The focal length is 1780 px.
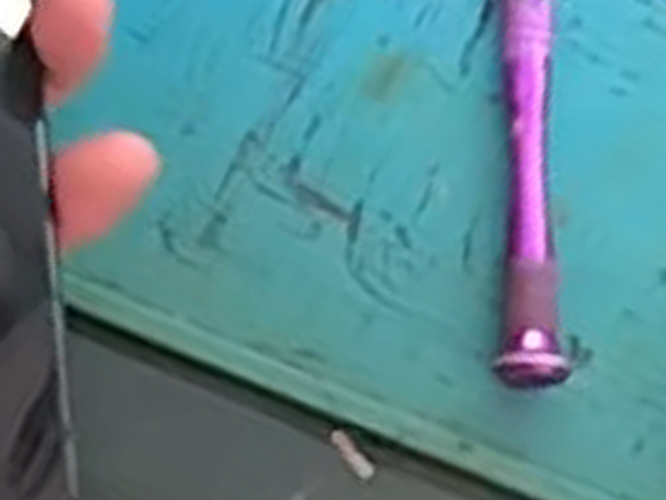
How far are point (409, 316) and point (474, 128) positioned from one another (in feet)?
0.130

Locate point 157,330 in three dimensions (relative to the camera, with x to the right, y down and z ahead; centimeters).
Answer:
(-3.3, 1.5, 33.4)

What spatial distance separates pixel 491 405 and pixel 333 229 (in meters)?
0.044

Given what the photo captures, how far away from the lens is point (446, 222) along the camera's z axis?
346 millimetres

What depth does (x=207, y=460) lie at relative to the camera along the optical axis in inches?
13.29

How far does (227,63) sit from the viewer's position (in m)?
0.349

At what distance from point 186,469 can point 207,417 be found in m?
0.011

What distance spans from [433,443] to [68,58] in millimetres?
98

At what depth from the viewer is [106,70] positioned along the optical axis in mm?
345

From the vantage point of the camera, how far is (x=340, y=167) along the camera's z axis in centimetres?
34.6

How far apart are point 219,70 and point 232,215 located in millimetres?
29

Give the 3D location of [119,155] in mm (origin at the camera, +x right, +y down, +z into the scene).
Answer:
(-35, -16, 290)

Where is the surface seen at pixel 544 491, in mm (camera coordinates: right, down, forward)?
(38, 44, 334)

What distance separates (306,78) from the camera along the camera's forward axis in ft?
1.149

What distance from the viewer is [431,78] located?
0.353 m

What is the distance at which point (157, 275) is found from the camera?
1.109 feet

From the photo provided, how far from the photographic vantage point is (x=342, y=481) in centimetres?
33.5
